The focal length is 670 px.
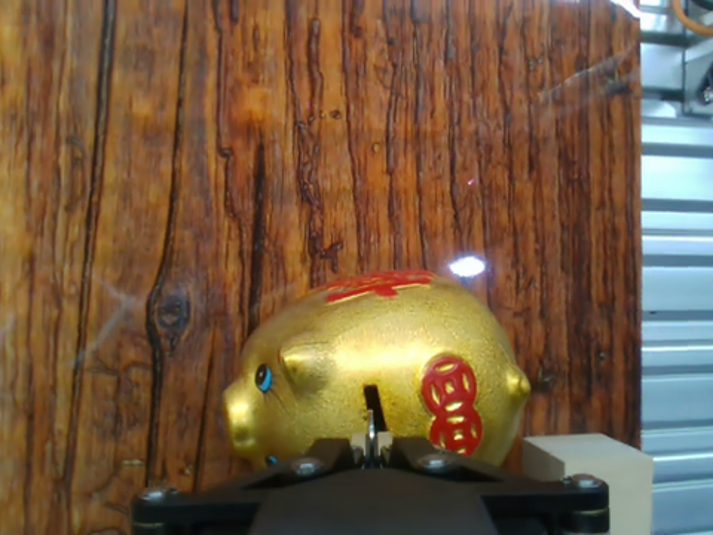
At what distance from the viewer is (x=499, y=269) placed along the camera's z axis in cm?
45.1

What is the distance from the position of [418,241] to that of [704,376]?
241 millimetres

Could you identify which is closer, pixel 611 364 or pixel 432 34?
pixel 432 34

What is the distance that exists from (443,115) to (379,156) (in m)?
0.052

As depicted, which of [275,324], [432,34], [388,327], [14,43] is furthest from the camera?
[432,34]

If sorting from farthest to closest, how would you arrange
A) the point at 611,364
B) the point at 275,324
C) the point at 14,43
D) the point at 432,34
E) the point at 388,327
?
the point at 611,364 > the point at 432,34 > the point at 14,43 > the point at 275,324 > the point at 388,327

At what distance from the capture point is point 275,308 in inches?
16.58

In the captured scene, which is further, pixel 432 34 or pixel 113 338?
pixel 432 34

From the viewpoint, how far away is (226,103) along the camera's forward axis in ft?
1.359

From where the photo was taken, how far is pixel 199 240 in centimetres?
41.2

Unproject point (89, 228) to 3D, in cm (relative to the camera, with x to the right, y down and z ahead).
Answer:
(-15.5, -2.3, 40.0)

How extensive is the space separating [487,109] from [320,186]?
0.126m

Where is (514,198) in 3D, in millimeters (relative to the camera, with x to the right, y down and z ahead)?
(108, -47, 453)

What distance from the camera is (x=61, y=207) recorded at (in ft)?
1.305

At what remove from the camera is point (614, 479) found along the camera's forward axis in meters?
0.405

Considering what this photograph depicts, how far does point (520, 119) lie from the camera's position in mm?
453

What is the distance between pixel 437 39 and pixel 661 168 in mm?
188

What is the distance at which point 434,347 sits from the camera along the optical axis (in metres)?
0.321

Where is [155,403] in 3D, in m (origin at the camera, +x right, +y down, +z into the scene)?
(-0.120, 0.081, 0.408)

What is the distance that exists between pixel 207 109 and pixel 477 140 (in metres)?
0.176

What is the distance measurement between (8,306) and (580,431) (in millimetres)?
373

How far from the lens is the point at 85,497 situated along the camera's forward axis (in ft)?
1.315

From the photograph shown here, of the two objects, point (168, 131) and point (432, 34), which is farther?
point (432, 34)
